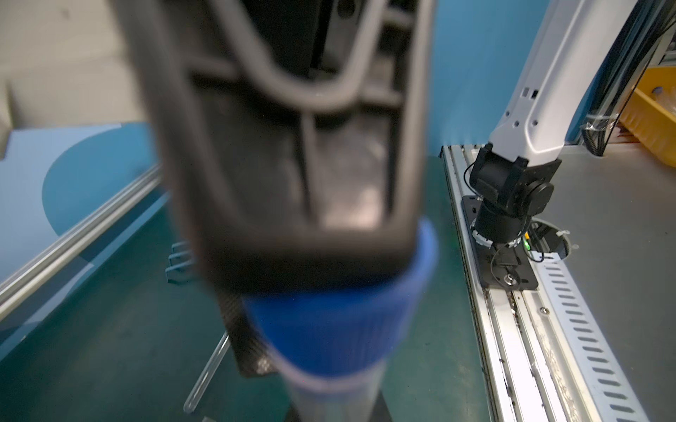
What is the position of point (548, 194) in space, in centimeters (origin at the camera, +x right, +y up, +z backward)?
(26.9, 4.2, -29.7)

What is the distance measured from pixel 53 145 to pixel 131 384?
1.342 feet

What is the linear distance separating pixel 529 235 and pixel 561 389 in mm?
208

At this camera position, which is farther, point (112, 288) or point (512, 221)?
point (112, 288)

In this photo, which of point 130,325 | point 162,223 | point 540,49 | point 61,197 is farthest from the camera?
point 162,223

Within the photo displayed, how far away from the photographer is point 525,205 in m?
0.299

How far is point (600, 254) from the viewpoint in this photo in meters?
0.358

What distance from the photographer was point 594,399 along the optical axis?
0.815 feet

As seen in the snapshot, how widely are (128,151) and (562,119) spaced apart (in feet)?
2.443

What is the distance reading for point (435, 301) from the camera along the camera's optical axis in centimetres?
34.0

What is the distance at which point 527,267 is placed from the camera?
13.63 inches

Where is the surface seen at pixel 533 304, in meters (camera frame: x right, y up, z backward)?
(0.271, -0.094, -0.319)

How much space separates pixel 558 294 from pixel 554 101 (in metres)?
0.239

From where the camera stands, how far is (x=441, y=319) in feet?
1.055

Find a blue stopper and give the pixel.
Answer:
[340, 321]

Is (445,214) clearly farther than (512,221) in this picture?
Yes

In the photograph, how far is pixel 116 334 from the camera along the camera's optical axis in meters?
0.368

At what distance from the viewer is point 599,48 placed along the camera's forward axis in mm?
220
